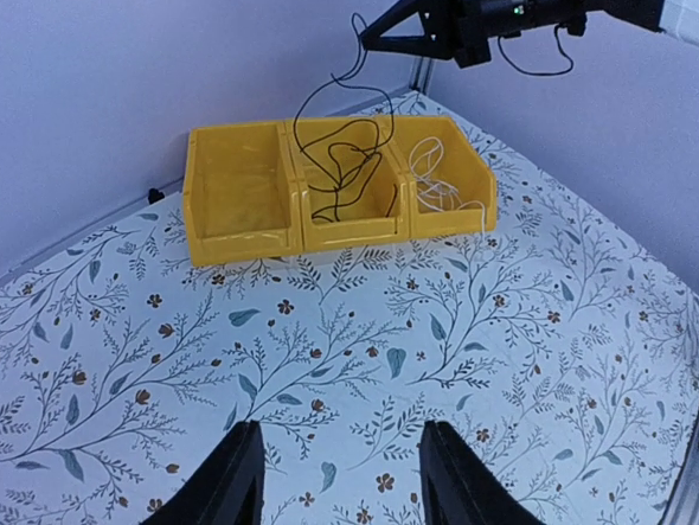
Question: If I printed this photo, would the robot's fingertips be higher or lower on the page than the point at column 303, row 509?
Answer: Higher

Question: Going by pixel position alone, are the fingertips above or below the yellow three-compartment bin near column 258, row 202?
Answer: Below

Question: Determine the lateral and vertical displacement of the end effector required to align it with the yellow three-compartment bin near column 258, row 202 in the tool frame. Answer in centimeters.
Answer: Left by 10.6 cm; down by 9.1 cm

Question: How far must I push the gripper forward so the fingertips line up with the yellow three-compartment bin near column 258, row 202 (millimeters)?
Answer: 409 mm

